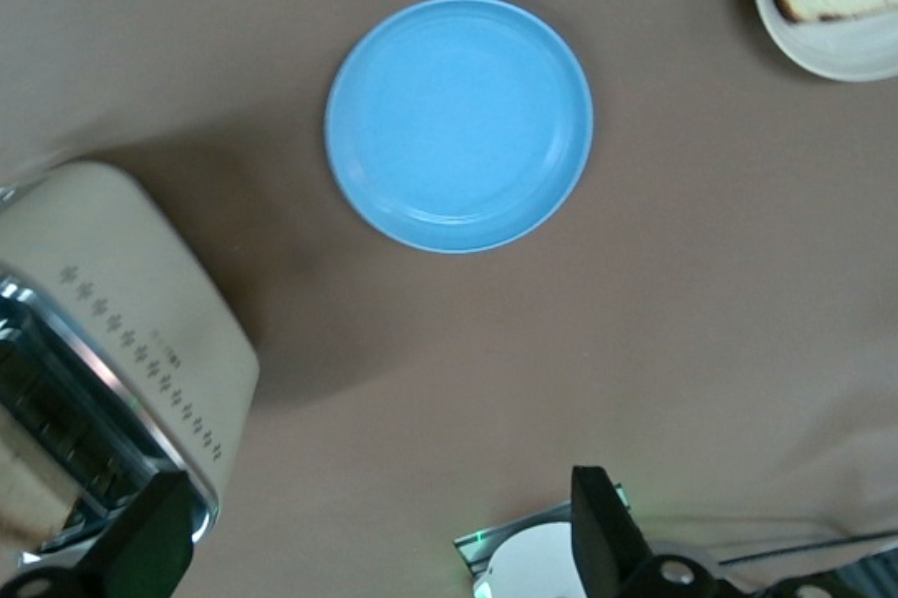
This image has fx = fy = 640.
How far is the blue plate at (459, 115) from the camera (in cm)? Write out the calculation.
Actual size ≈ 19.8 cm
Opposite edges: (365, 218), (553, 30)
Size in the image = √((553 − 365)² + (218 − 30)²) = 266 px
Distance from the camera = focal length × actual size / size in the image = 640 × 19.8 / 266 = 47.6 cm
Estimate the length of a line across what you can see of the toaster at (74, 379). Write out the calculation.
Actual size ≈ 26.5 cm
Opposite edges: (74, 163), (74, 545)
Size in the image = 545 − 163 = 382 px
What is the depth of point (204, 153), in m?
0.501
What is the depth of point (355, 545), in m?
0.706
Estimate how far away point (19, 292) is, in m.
0.346
